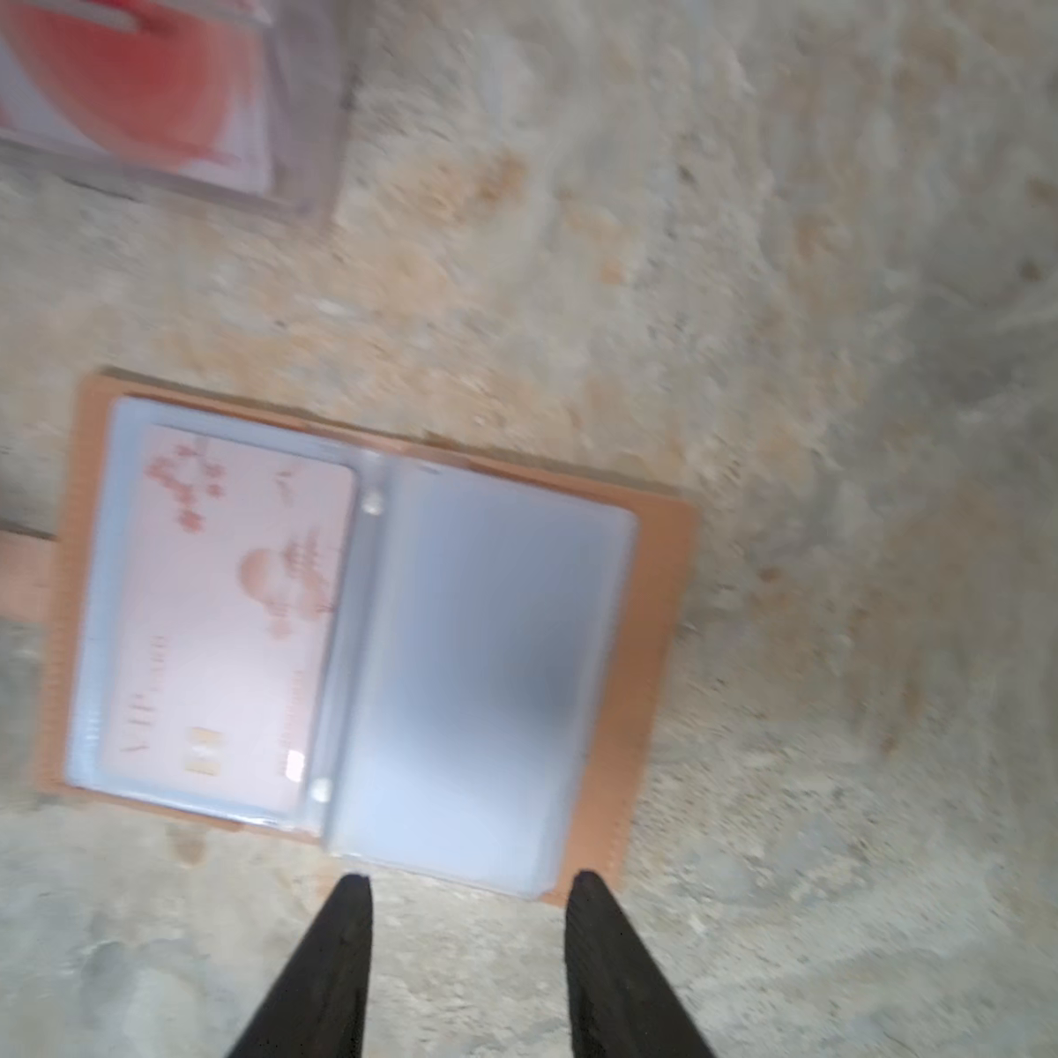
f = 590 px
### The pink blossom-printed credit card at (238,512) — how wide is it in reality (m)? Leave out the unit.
0.056

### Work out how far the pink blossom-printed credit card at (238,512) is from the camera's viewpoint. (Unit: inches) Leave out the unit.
6.2

